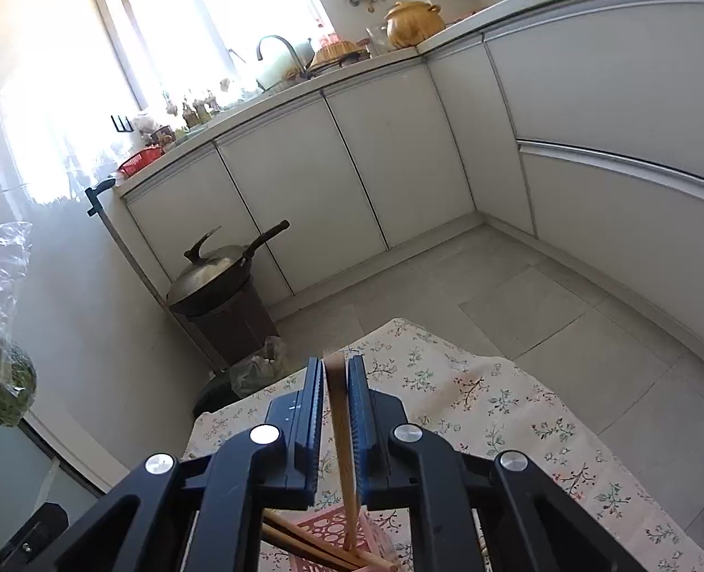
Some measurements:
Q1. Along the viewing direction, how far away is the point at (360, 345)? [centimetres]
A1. Roughly 58.2 cm from the viewpoint.

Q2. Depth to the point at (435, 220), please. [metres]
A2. 1.302 m from the camera.

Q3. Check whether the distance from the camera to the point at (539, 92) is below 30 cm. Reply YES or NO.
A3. NO

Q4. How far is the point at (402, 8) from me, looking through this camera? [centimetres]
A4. The depth is 89.9 cm.

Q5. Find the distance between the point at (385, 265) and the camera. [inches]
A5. Maybe 53.0 in.

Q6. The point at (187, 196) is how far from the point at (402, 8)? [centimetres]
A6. I'd say 102.3 cm.

